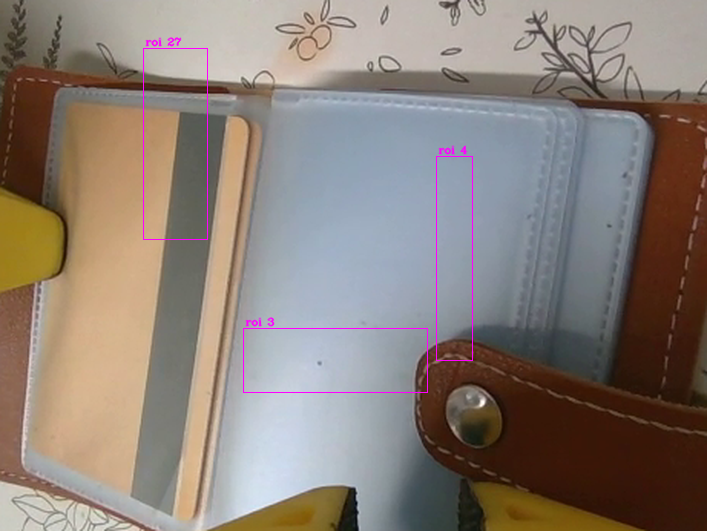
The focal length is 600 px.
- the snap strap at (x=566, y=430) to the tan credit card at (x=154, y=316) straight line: 9 cm
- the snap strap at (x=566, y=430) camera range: 8 cm
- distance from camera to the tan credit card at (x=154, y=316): 13 cm
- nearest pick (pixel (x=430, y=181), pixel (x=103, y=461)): pixel (x=430, y=181)
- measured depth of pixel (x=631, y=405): 7 cm
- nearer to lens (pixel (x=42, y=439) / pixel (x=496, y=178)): pixel (x=496, y=178)
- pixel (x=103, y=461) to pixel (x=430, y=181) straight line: 10 cm
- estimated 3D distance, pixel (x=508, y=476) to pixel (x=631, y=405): 2 cm
